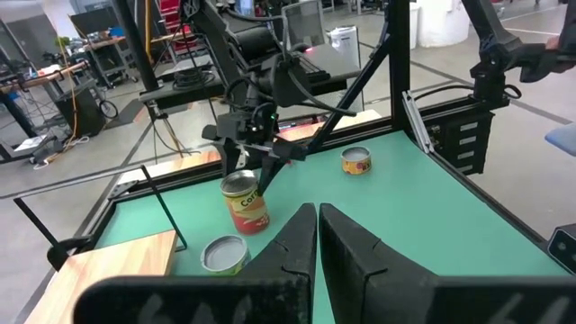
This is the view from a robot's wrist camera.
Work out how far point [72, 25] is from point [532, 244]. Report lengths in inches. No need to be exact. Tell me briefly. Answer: The segment joining point [72, 25] and point [532, 244] has a length of 230 inches.
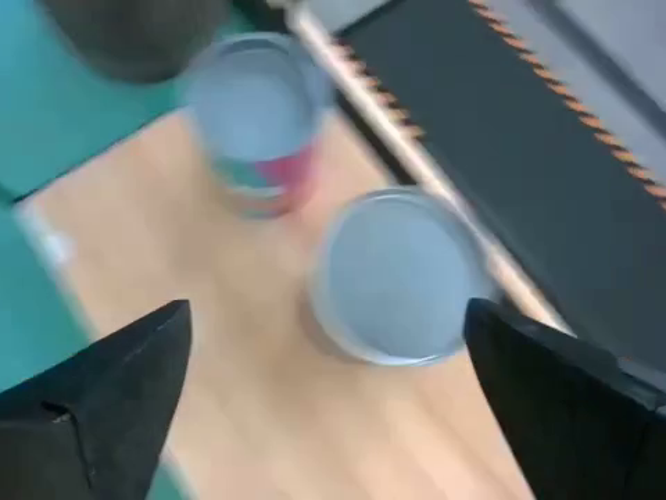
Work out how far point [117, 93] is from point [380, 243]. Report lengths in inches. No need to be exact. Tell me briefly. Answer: The segment joining point [117, 93] and point [380, 243] has a length of 10 inches.
